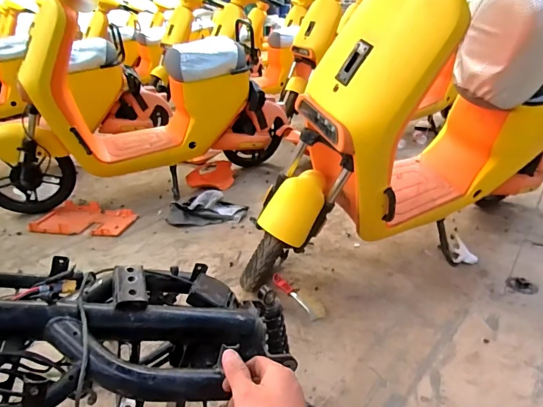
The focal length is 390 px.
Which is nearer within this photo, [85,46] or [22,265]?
[22,265]

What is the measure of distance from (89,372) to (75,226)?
4.273 ft

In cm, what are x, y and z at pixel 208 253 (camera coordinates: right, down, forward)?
(-23.3, 18.2, 141.5)

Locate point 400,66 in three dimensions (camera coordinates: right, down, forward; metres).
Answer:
(0.269, -0.288, 0.819)

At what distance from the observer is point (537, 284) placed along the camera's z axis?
121.8cm

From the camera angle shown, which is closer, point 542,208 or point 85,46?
point 542,208

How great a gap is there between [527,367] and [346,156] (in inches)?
26.28

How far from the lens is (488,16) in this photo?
3.346 ft

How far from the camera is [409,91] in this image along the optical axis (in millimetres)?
821

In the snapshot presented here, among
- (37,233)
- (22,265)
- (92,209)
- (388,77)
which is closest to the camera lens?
(388,77)

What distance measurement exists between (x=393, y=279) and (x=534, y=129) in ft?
2.086

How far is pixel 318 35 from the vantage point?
2.470 meters

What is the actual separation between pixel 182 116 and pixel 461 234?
4.129 feet

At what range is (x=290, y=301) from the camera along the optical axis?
1.168m

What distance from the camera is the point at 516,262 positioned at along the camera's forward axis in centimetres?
131.9

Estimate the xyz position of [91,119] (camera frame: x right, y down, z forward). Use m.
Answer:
(-0.976, -0.454, 2.056)

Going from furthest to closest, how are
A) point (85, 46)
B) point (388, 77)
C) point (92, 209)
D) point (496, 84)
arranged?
point (85, 46) → point (92, 209) → point (496, 84) → point (388, 77)

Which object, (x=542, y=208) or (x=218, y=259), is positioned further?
(x=542, y=208)

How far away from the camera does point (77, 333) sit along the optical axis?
0.396 meters

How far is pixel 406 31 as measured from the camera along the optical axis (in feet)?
2.646

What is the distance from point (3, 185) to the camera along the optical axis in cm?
150.6

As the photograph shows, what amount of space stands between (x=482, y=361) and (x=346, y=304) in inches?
14.17

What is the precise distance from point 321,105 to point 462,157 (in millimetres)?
639
